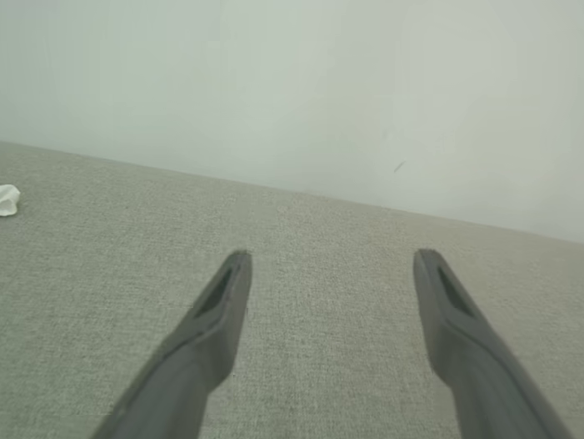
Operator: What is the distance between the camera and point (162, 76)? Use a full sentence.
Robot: In this image, the depth of point (162, 76) is roughly 20 in.
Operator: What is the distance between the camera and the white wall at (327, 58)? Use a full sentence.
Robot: In this image, the depth of the white wall at (327, 58) is roughly 20 in.
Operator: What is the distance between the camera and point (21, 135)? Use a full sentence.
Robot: In this image, the depth of point (21, 135) is roughly 20 in.
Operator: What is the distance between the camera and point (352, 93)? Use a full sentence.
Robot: In this image, the depth of point (352, 93) is roughly 21 in.
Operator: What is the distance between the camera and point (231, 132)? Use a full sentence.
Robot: In this image, the depth of point (231, 132) is roughly 21 in.
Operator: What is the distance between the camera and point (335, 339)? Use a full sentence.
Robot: In this image, the depth of point (335, 339) is roughly 9 in.
